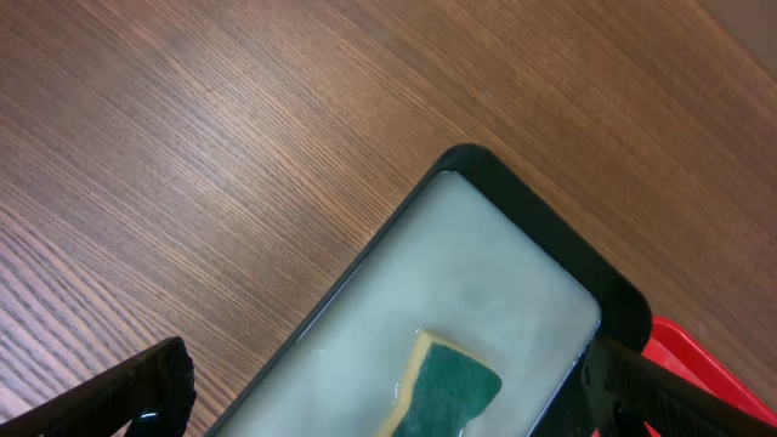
Is the target, the green sponge @ (452, 386), left or right of where the fingers are? Answer in JSON.
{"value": "right"}

How far does the green sponge @ (452, 386) lie from the point of view of this shot? [cm] Answer in JSON.
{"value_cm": 24.0}

How far is the green sponge @ (452, 386) from the tool's pointing line, up or down, in the wrist camera image? [cm] Answer in JSON. Positive means down.
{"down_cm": 12.5}

